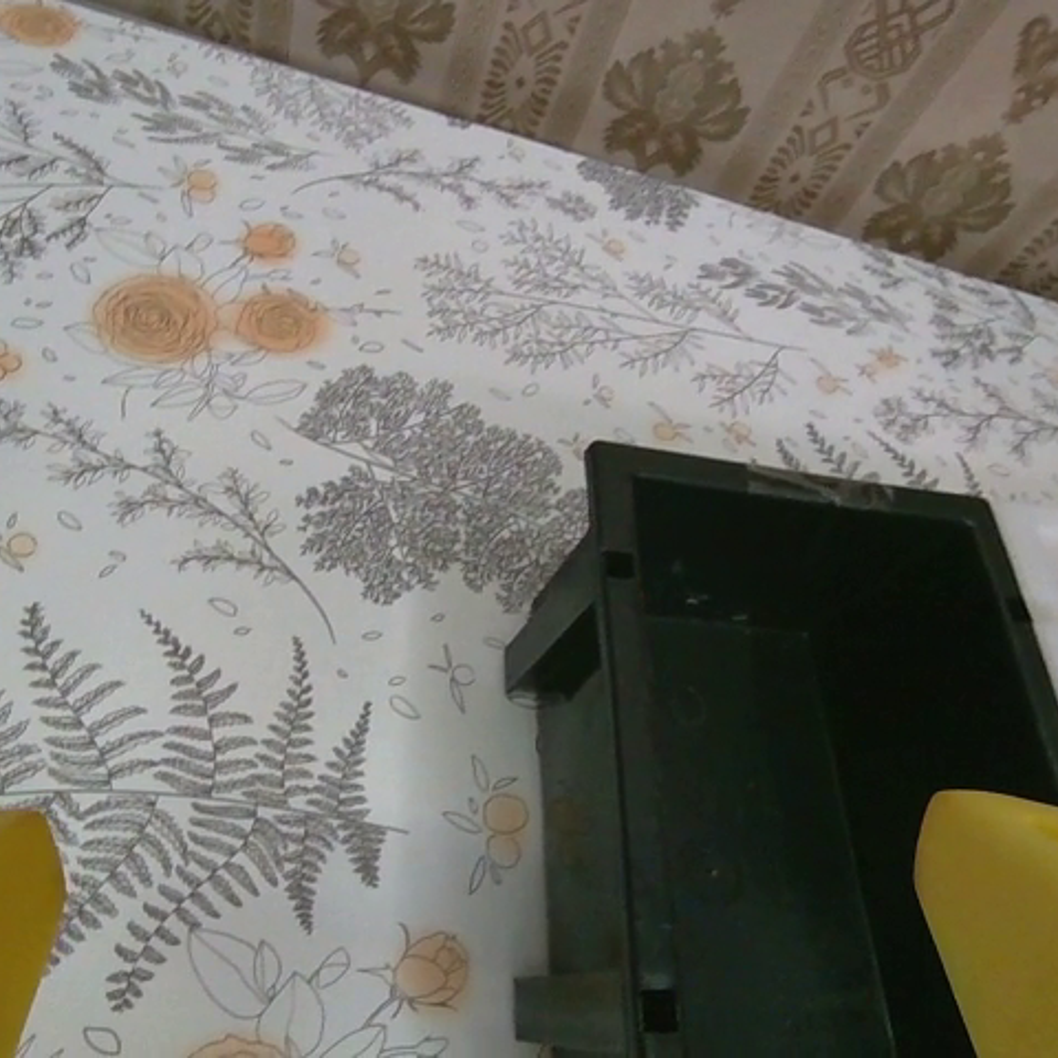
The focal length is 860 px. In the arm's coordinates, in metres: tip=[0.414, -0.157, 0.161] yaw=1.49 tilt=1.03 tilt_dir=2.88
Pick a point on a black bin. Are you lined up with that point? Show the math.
Black bin: at (792, 728)
Going straight down, the gripper lands at: (321, 961)
Error right in the picture ≈ 0.143 m
Error up in the picture ≈ 0.070 m
Picture right, in the arm's axes = (cos(yaw), sin(yaw)) = (cos(1.49), sin(1.49)) = (0.081, 0.997)
Picture up, in the arm's axes = (-sin(yaw), cos(yaw)) = (-0.997, 0.081)
Move = error right × picture right + error up × picture up = 0.143 × (0.081, 0.997) + 0.070 × (-0.997, 0.081) = (-0.058, 0.148) m
New position = tip + move = (0.414, -0.157) + (-0.058, 0.148) = (0.356, -0.009) m
Distance to move = √((-0.058)² + 0.148²) = 0.159 m
Lined up (within 0.02 m)? 0.159 ≥ 0.02, so no
